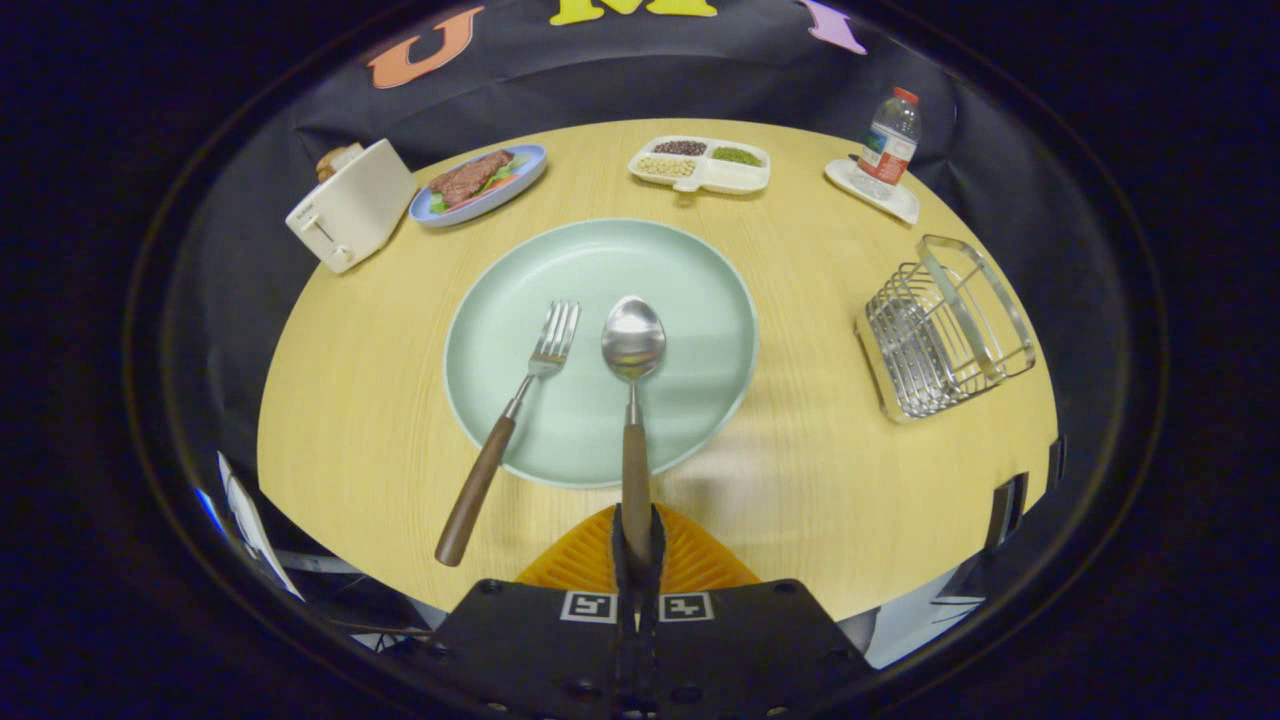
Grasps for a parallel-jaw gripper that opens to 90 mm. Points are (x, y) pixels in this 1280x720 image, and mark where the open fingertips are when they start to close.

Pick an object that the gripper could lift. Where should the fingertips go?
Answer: [[464, 468], [532, 479]]

